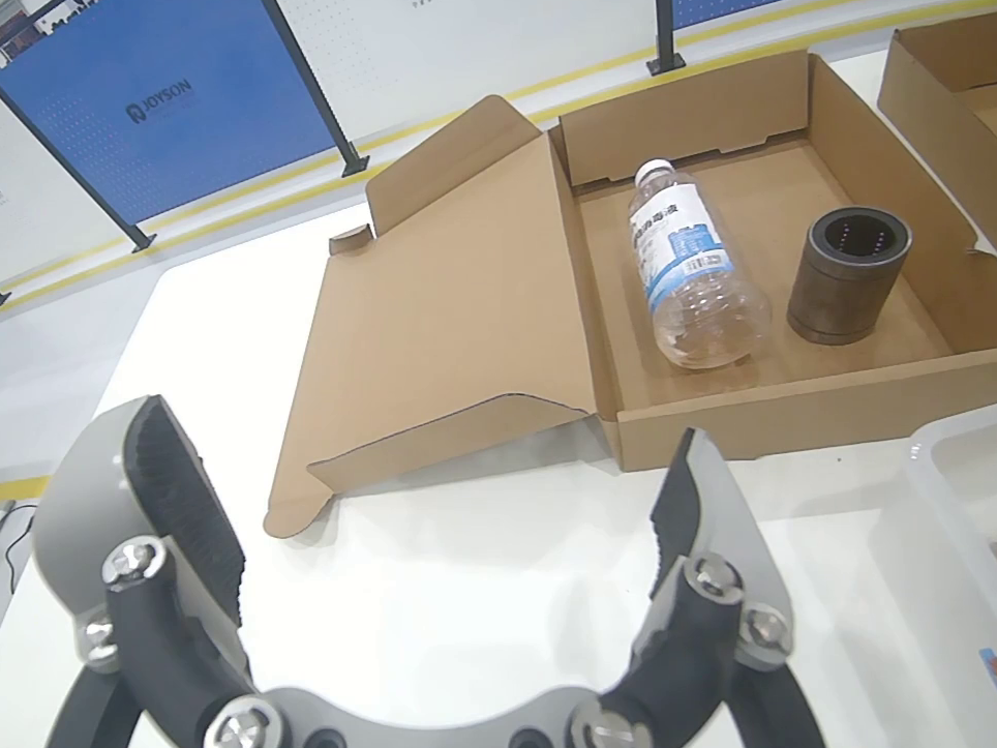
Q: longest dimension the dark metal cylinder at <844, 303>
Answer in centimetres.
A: ~8.3 cm
